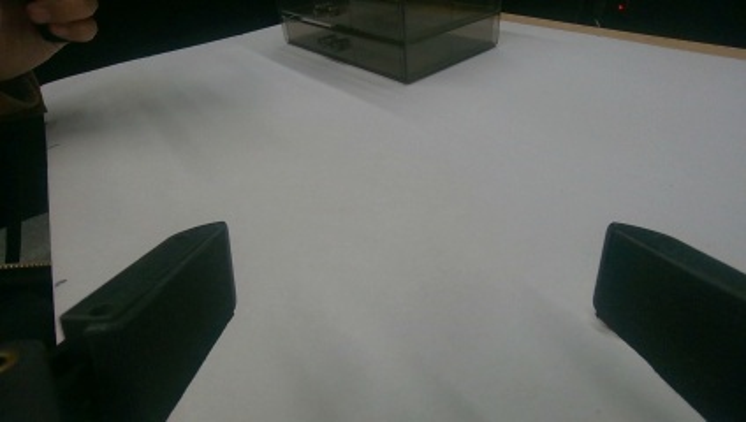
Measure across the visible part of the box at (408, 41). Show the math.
Real size ~ 25.1 cm
Edge pixels: (287, 41), (495, 41)
Size in pixels = 495 - 287 = 208 px
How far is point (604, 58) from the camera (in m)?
0.361
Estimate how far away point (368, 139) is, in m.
0.276
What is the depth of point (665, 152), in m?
0.232
